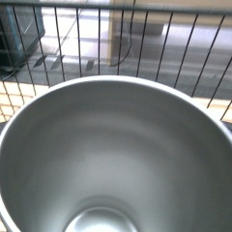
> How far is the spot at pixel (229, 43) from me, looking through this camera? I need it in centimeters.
It's roughly 197.9 centimeters from the lens.
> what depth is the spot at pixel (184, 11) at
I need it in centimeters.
It's 11.4 centimeters away.
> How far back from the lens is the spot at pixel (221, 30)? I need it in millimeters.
2164 millimeters, roughly.
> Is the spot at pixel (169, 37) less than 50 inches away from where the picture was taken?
No
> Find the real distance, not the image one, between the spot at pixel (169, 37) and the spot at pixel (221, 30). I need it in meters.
Somewhere around 0.589 meters.
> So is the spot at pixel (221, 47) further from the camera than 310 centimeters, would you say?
No
